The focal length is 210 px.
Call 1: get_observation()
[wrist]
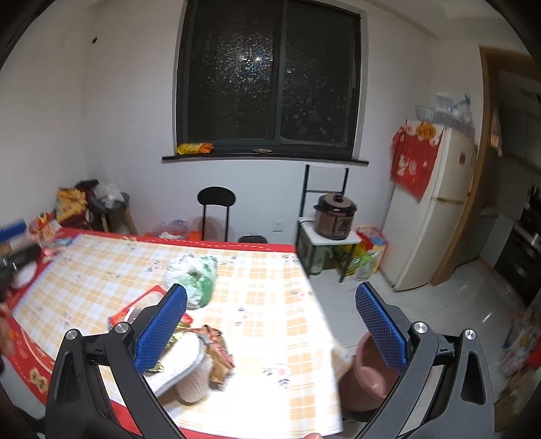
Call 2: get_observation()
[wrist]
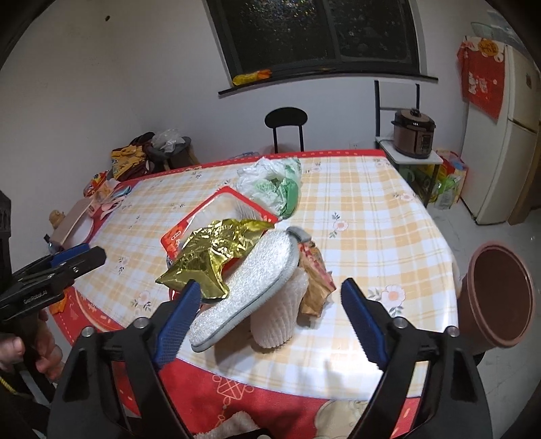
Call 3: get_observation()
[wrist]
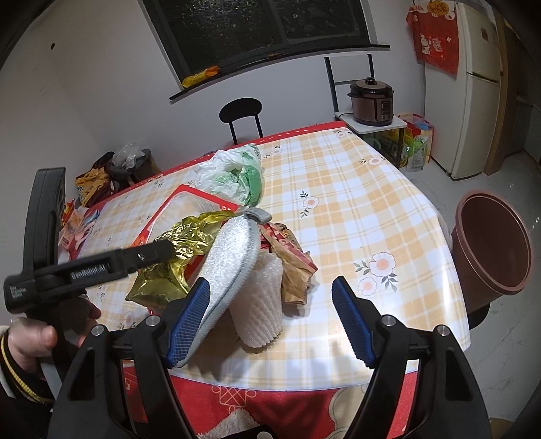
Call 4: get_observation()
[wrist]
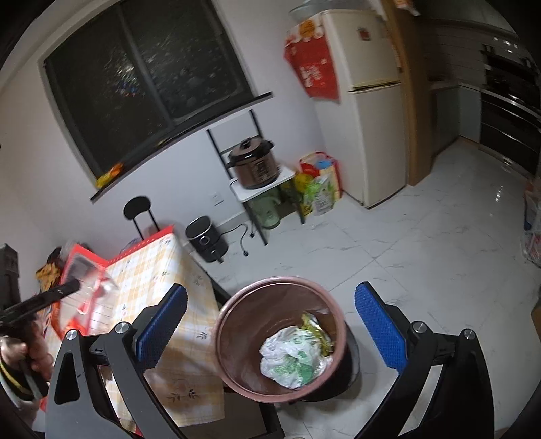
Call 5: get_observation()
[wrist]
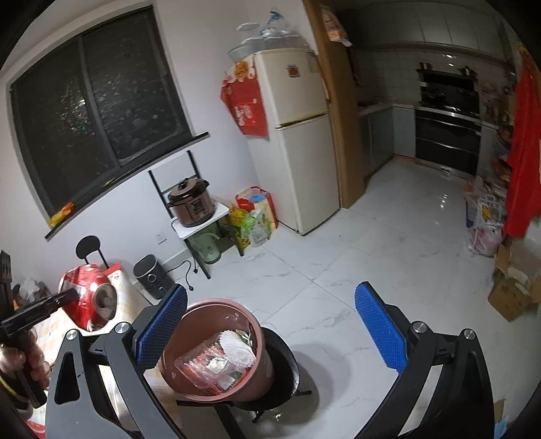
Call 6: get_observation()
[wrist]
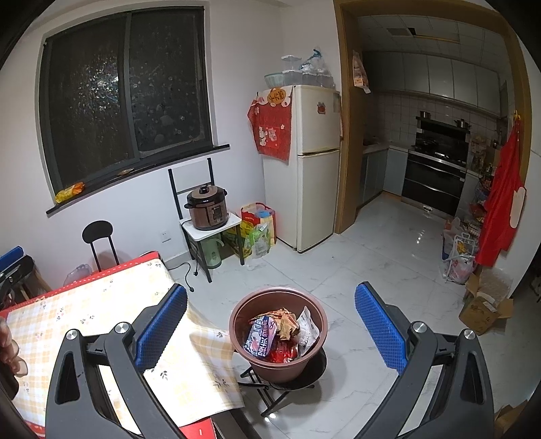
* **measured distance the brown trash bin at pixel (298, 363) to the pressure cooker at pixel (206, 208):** 4 ft
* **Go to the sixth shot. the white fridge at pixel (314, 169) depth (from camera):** 5 ft
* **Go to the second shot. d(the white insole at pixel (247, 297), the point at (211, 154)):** 5 ft
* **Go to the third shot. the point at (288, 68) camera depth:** 3 ft
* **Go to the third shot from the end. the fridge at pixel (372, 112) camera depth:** 3 ft
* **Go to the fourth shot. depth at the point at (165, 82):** 4 ft
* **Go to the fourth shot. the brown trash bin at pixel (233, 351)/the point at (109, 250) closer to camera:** the brown trash bin at pixel (233, 351)
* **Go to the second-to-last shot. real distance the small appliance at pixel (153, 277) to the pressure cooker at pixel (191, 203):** 2 ft
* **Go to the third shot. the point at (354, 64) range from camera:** 3 ft
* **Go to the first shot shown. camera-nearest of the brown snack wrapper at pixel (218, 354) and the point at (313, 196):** the brown snack wrapper at pixel (218, 354)
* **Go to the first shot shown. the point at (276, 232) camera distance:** 6 ft
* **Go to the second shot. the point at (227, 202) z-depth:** 1 ft
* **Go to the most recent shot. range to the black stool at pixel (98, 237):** 3 ft
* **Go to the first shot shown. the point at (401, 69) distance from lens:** 4 ft
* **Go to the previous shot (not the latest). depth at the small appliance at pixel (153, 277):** 4 ft
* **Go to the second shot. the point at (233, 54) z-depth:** 3 ft
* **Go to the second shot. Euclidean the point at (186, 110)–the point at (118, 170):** 2 ft
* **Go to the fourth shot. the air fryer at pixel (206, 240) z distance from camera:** 5 ft
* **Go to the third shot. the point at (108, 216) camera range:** 2 ft
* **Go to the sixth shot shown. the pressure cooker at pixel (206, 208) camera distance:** 4 ft
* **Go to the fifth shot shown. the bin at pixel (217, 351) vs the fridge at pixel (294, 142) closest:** the bin
